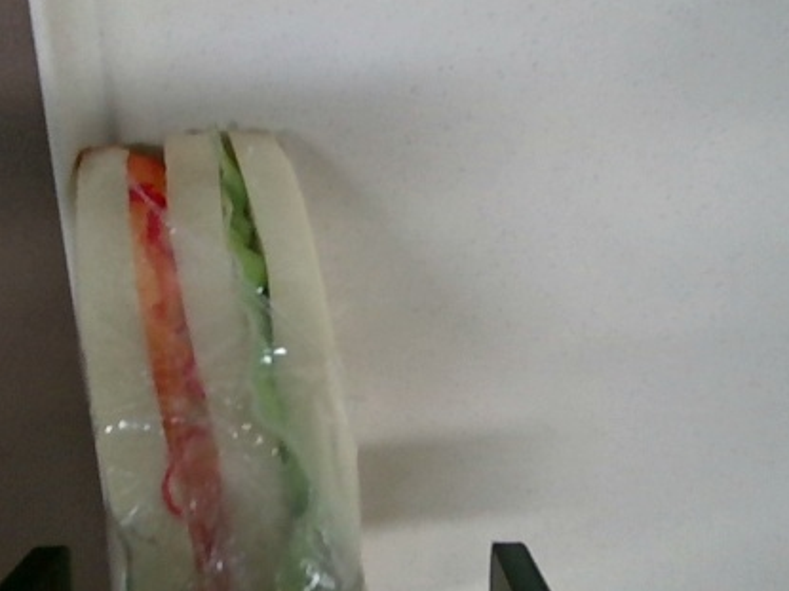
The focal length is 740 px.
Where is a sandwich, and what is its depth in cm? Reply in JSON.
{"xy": [219, 430], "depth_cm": 13.8}
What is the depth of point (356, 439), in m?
0.205
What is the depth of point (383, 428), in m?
0.204
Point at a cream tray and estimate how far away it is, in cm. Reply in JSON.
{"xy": [628, 90], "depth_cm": 17.8}
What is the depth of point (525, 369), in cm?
20.0
